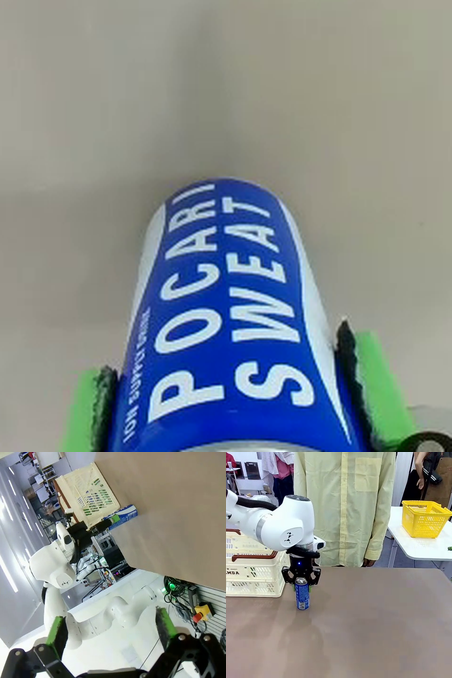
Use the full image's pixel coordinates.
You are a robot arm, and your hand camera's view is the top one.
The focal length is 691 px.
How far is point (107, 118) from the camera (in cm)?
22.0
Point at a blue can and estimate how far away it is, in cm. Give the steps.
Pixel: (232, 361)
Endpoints: (113, 411), (344, 385)
Size in the image = √((344 - 113)² + (411 - 385)²) = 232 px
True size ≈ 4.4 cm
Distance = focal length × true size / size in the image = 691 × 4.4 / 232 = 13.1 cm
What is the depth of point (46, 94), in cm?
21.8
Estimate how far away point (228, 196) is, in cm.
20.2
